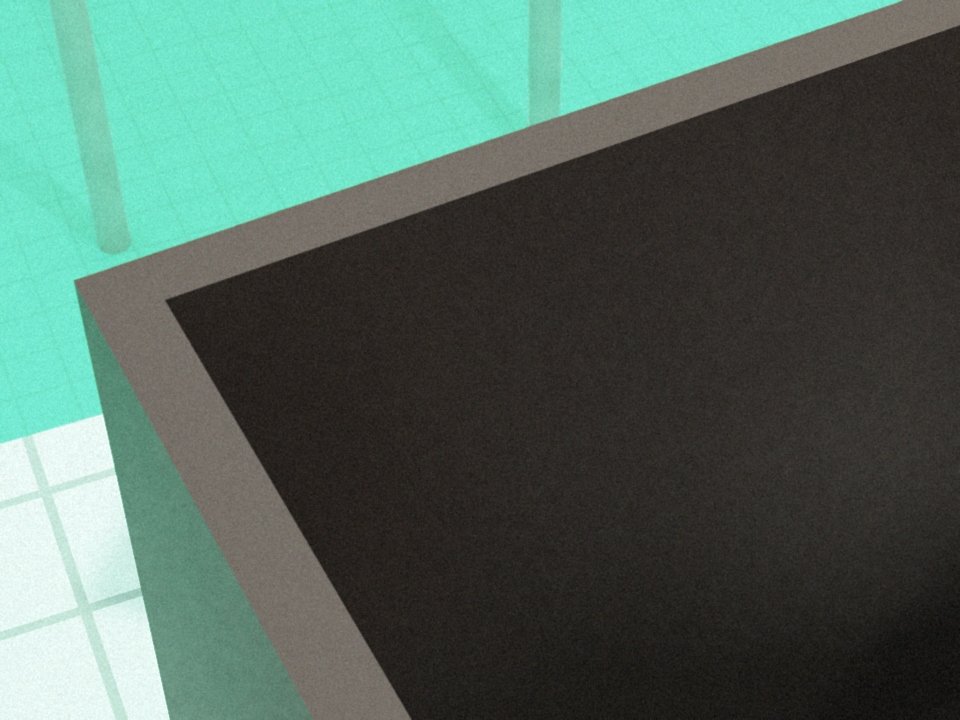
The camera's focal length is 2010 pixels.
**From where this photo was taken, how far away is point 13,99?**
about 185cm

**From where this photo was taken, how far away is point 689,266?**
about 34cm

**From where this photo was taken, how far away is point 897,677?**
about 48cm

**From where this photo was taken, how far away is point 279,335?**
about 31cm

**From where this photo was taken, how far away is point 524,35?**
about 190cm

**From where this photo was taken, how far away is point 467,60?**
about 188cm

